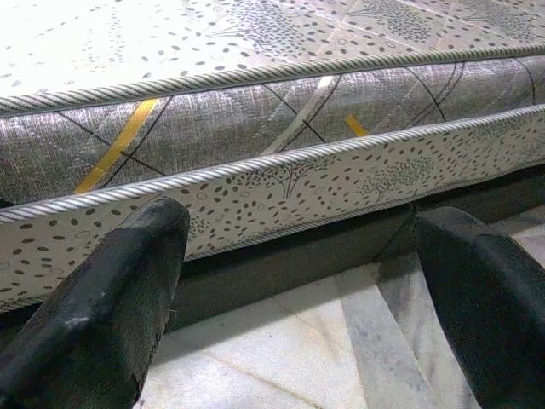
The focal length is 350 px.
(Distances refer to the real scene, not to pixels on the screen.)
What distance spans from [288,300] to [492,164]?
0.40 m

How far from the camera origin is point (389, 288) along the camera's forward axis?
0.68 meters

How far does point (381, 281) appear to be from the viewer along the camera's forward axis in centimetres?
68.5

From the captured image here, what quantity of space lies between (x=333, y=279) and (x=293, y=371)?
18.3 cm

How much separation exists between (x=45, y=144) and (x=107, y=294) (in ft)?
0.70

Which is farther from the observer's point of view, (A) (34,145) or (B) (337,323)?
(B) (337,323)

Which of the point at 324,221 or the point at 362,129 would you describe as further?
the point at 324,221

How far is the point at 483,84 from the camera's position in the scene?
369 millimetres

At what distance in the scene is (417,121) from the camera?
1.172 feet

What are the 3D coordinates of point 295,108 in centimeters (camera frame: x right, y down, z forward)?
(1.9, -7.7, 29.2)

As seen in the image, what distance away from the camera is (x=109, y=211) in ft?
0.90

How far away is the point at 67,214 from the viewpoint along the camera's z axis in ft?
0.86

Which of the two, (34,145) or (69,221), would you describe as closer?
(34,145)

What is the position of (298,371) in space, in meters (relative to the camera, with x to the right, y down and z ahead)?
(0.042, 0.276, 0.560)

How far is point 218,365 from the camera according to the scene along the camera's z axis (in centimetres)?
54.6

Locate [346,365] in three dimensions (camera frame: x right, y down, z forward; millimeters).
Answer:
(124, 276, 578)

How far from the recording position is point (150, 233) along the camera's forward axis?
7.4 cm

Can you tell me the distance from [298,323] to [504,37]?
50.3cm

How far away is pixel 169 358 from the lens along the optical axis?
1.778 ft

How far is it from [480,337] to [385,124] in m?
0.30

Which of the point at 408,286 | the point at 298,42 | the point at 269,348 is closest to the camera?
the point at 298,42

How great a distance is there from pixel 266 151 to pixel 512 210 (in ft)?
2.47

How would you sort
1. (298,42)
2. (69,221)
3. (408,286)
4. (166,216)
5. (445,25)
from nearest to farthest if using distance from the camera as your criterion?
(166,216) < (69,221) < (298,42) < (445,25) < (408,286)
